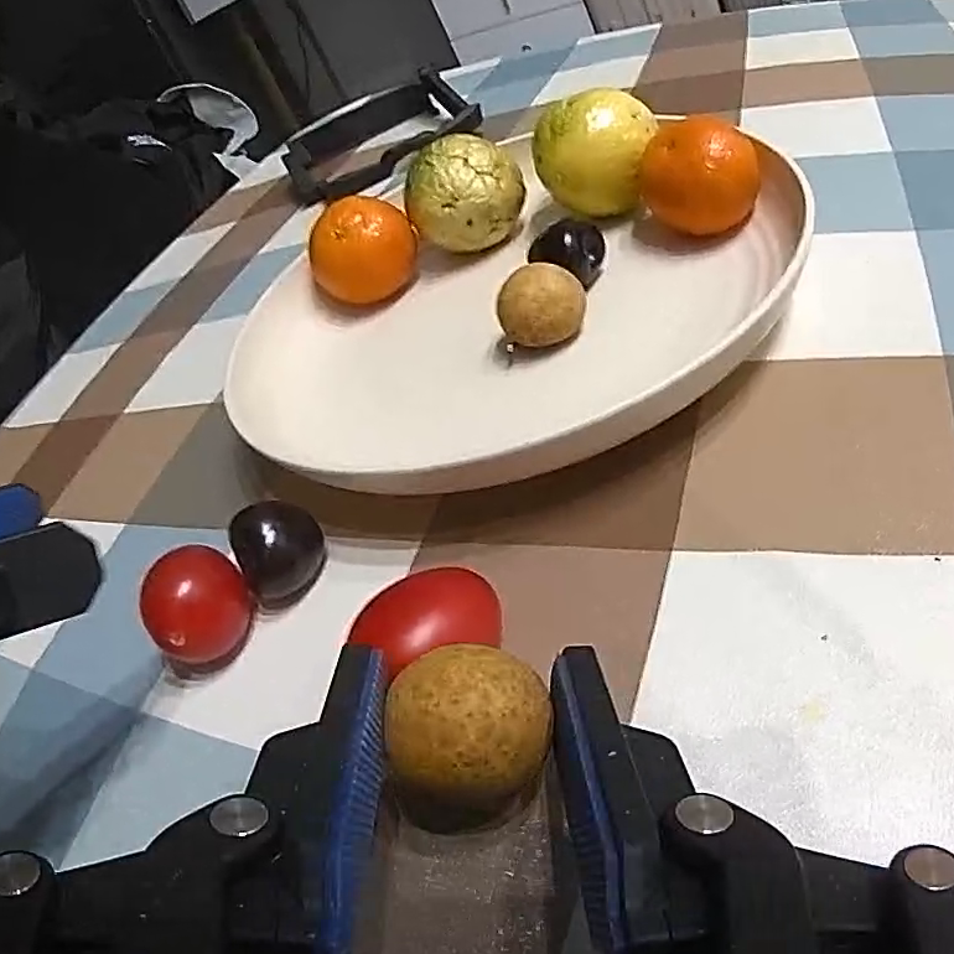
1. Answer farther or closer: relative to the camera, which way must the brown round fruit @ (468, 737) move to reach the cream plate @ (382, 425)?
Farther.
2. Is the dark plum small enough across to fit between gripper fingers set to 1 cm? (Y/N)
N.
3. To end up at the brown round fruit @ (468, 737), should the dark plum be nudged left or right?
Right.
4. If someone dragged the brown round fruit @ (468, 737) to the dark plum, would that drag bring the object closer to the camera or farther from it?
Farther.
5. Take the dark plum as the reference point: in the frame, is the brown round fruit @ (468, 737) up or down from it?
Down.
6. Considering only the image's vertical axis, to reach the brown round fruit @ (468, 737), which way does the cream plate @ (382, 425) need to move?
Down.
